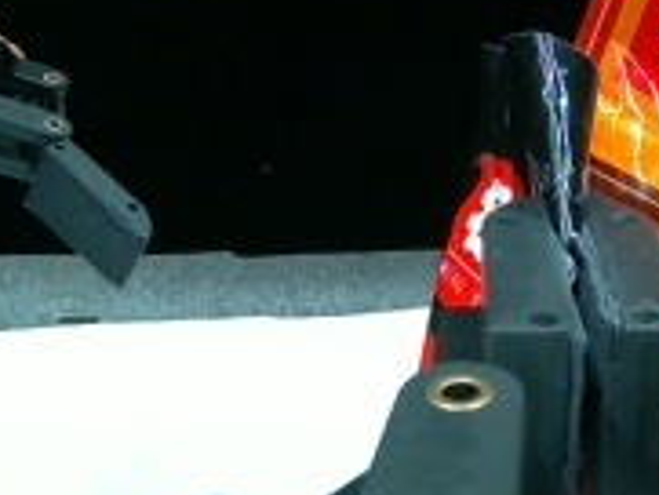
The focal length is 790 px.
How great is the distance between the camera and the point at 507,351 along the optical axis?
0.078 m

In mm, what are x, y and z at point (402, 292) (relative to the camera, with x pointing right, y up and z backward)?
(122, -73, -1289)

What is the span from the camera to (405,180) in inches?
50.04

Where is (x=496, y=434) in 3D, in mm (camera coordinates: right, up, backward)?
(14, -15, -64)

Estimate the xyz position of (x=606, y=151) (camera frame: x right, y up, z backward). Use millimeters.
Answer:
(70, 24, -191)

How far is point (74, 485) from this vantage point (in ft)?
1.088

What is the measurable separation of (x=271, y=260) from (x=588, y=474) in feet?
4.195

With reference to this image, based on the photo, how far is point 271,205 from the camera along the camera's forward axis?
4.229 ft

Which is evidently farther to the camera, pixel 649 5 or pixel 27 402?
pixel 27 402

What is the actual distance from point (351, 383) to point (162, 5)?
0.834 metres

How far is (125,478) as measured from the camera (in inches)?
13.10

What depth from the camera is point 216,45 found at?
111.9cm

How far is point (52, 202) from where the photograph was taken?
0.248 metres

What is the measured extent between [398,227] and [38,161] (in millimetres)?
1097

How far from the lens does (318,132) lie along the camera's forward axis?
1.212m

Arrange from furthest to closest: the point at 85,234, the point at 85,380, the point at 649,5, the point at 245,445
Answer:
the point at 85,380 > the point at 245,445 > the point at 85,234 > the point at 649,5

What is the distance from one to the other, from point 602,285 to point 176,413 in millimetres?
297

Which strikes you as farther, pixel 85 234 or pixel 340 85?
pixel 340 85

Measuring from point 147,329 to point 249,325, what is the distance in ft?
0.153

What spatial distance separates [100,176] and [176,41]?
917 mm

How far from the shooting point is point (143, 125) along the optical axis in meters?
1.191

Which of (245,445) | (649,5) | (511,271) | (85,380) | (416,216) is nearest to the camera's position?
(511,271)

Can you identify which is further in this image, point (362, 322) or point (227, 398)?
point (362, 322)
